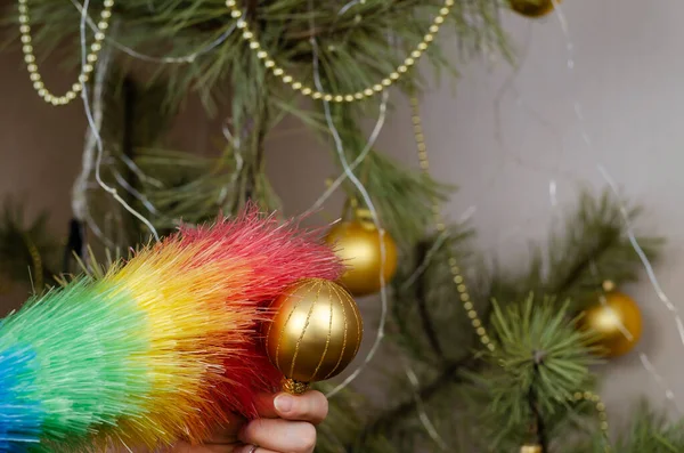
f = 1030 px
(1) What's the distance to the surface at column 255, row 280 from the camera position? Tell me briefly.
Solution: 63.9 centimetres, roughly.
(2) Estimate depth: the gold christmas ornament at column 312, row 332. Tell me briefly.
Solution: Roughly 62.0 centimetres from the viewpoint.
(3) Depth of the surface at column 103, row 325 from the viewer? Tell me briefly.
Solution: I'd estimate 59.0 centimetres.
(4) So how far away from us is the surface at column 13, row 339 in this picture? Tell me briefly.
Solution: Approximately 57.3 centimetres.
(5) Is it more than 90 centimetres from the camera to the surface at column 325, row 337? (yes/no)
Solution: No.
